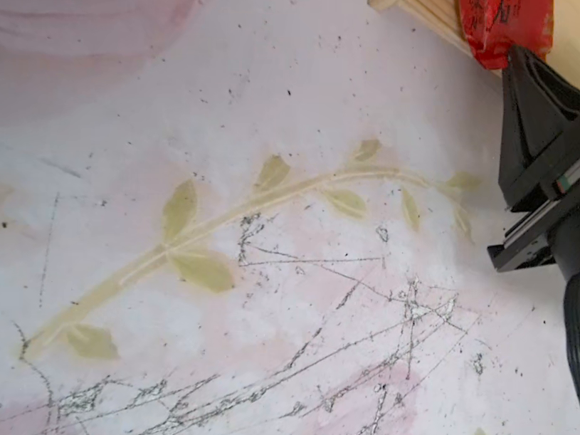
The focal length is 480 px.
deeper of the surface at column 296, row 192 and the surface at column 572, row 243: The surface at column 296, row 192
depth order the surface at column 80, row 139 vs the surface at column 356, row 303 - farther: The surface at column 356, row 303
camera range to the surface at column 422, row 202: 0.277m
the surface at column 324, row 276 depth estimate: 0.251m
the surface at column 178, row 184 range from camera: 0.225m
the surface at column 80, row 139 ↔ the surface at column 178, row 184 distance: 0.038m
